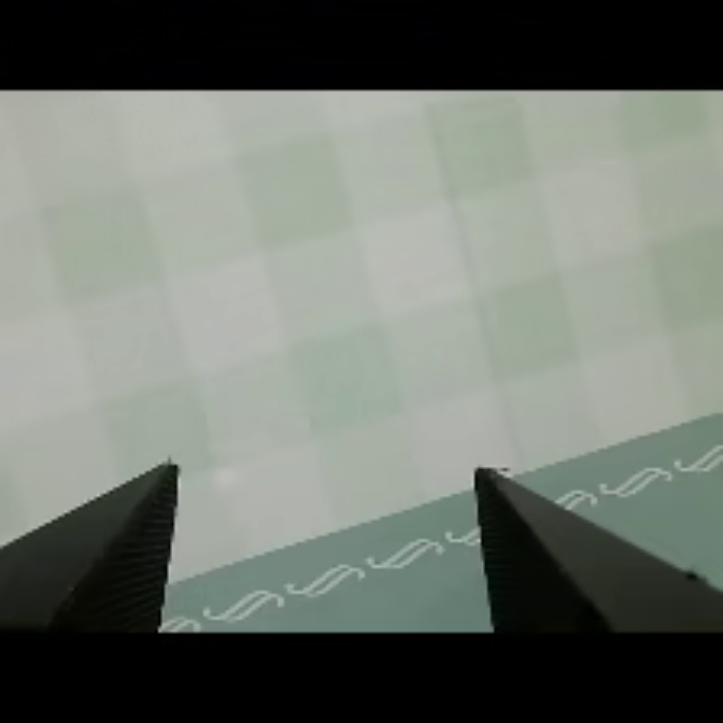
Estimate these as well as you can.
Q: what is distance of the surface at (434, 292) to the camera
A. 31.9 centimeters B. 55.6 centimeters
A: A.
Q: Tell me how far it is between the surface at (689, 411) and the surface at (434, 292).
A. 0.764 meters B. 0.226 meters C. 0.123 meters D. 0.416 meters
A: C.
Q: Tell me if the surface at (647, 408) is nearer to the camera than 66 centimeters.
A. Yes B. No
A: A.
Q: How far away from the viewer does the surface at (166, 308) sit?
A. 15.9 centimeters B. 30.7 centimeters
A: B.
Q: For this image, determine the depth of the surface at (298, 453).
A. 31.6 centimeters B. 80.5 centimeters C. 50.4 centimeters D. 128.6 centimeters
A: A.
